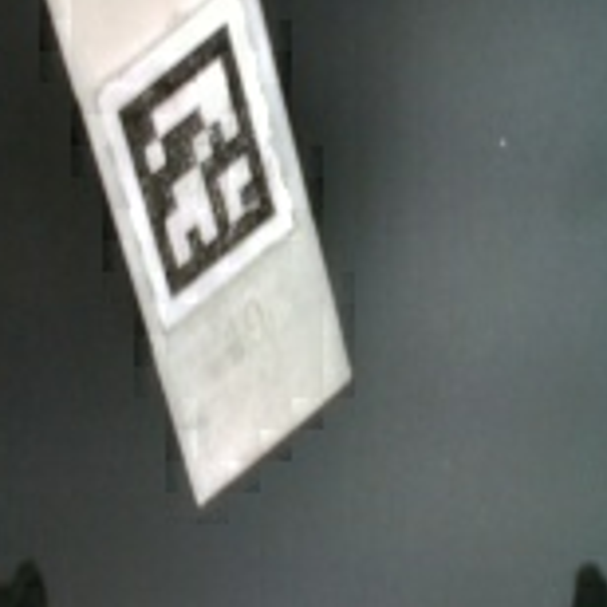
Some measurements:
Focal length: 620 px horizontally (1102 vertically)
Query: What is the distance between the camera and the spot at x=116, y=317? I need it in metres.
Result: 0.131 metres
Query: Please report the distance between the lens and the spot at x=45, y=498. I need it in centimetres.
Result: 13.4 centimetres
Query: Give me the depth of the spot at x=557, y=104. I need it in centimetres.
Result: 14.4 centimetres
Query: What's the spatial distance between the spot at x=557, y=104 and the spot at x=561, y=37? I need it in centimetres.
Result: 0.8 centimetres
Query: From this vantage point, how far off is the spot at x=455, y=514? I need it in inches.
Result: 6.0 inches
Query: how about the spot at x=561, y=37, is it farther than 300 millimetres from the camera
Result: No
